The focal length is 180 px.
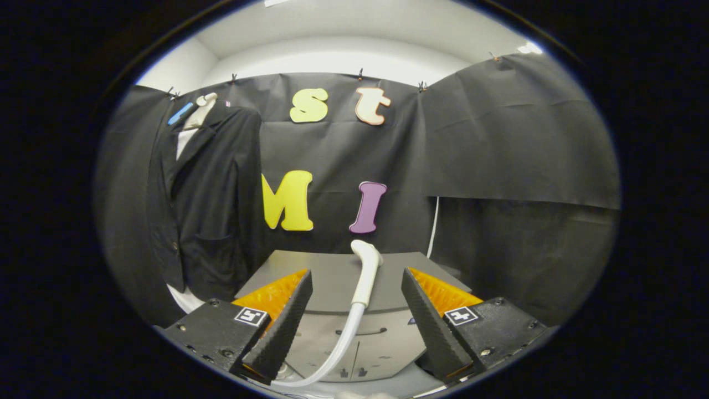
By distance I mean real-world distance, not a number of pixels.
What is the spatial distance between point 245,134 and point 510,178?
78.8 cm

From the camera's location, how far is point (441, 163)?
2.424 ft

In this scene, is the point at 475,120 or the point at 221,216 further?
the point at 475,120

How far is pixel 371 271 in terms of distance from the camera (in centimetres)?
38.6

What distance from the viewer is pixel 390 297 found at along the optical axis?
326 mm

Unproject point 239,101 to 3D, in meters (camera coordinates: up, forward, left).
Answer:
(0.660, 0.674, 0.688)

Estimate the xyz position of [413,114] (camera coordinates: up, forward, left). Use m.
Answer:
(0.553, 0.839, -0.296)

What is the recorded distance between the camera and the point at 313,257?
0.508 m

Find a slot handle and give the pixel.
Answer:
[360, 331]

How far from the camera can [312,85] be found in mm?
744

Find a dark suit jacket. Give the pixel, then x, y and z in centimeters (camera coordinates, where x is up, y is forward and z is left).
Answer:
[207,205], at (-0.9, 29.7, 34.9)

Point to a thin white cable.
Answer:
(433, 229)

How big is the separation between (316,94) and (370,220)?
2.702 ft

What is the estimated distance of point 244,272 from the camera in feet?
1.175

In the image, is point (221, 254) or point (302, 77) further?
point (302, 77)

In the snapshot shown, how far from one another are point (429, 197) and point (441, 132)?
14.90 inches

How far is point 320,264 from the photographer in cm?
47.1

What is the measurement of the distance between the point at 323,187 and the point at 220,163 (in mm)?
526

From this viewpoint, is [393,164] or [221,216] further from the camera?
[393,164]

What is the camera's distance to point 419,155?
852 mm
